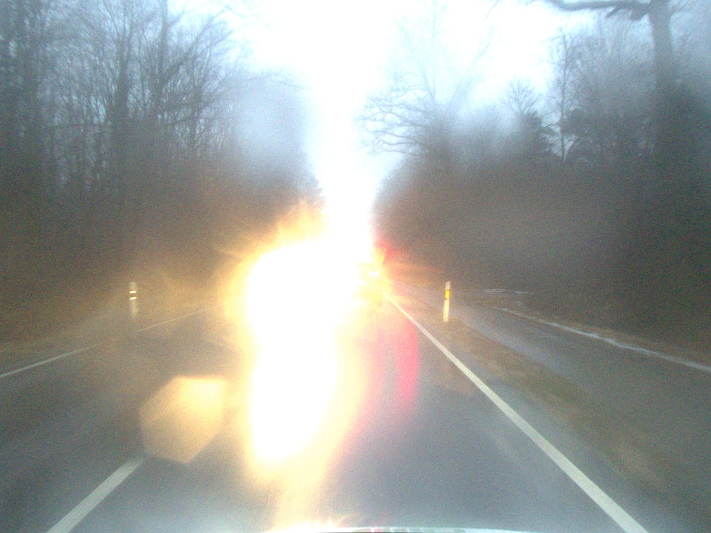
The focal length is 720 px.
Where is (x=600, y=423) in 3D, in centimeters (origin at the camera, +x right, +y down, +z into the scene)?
(241, 148, 701)

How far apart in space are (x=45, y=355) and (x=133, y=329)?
5.53 meters

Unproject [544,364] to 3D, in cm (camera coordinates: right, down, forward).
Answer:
(297, 147, 1122)

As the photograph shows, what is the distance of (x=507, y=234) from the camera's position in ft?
176

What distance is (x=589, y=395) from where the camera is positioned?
846 cm

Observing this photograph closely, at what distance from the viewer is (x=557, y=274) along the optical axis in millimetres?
33892

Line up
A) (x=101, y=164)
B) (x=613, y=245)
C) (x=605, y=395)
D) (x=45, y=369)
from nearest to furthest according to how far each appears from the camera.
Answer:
(x=605, y=395) → (x=45, y=369) → (x=613, y=245) → (x=101, y=164)

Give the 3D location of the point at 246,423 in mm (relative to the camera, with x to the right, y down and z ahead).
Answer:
(-1030, 1418, 6815)

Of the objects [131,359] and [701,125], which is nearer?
[131,359]

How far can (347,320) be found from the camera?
22.9 metres

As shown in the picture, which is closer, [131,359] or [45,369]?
[45,369]

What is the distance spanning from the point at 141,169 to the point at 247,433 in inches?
1229

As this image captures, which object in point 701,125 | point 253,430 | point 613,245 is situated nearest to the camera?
point 253,430

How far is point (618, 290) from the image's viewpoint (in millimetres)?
24095

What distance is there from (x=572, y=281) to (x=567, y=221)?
113 inches

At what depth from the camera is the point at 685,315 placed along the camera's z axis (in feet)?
64.2

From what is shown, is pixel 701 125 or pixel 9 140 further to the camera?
pixel 9 140

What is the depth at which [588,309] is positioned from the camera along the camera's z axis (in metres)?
29.7

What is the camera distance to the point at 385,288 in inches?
907

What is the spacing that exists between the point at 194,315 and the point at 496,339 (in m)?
11.0

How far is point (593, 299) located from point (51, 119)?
1010 inches

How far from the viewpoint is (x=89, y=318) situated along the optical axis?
92.3 feet

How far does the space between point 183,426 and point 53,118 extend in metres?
30.9
